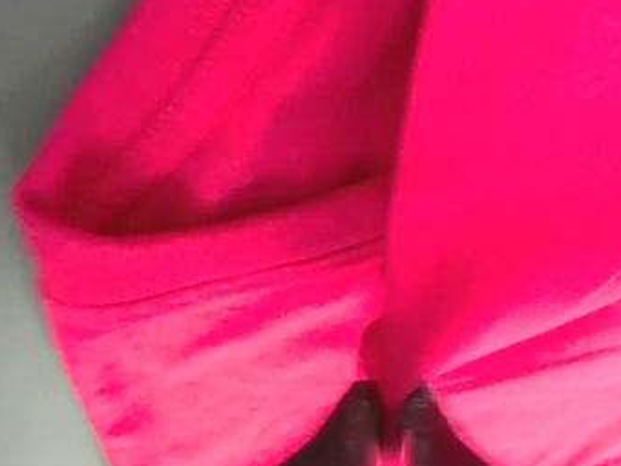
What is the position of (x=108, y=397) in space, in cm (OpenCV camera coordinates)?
(-4.8, 4.0, 17.4)

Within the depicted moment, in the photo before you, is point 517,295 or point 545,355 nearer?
point 517,295

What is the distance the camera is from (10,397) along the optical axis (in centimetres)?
16.8

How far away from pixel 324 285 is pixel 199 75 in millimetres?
64

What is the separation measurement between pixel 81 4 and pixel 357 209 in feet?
0.228

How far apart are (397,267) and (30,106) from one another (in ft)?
0.241

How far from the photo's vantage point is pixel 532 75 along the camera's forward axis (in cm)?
14.1

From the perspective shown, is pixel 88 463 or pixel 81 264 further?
pixel 88 463

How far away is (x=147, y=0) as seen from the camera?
0.122 meters

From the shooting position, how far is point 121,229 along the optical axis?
14.5 centimetres

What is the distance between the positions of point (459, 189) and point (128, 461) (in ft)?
0.378

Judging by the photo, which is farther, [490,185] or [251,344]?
[251,344]

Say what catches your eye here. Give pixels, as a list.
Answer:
- red cloth (391, 415)

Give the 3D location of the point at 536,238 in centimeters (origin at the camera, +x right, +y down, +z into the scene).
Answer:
(5.0, 0.1, 15.5)

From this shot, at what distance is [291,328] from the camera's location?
18.1cm

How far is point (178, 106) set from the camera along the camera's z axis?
0.134 m

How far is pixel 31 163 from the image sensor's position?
132mm

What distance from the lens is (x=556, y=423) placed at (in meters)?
0.272
